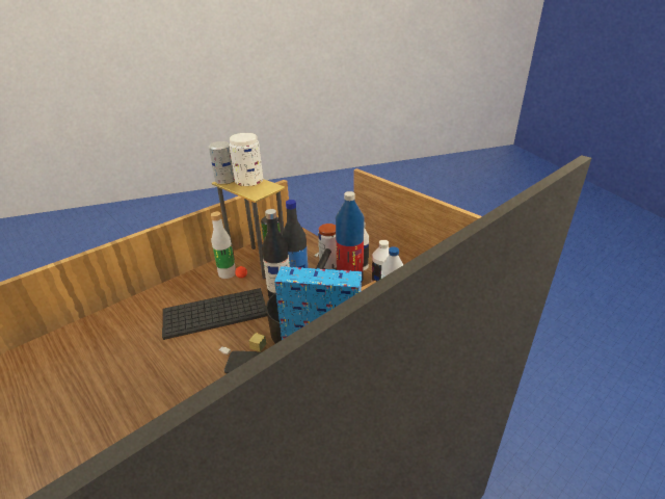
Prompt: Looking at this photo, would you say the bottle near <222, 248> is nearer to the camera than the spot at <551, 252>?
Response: no

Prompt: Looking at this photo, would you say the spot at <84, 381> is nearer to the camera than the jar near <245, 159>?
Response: yes

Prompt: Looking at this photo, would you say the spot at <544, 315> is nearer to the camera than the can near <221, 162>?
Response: no

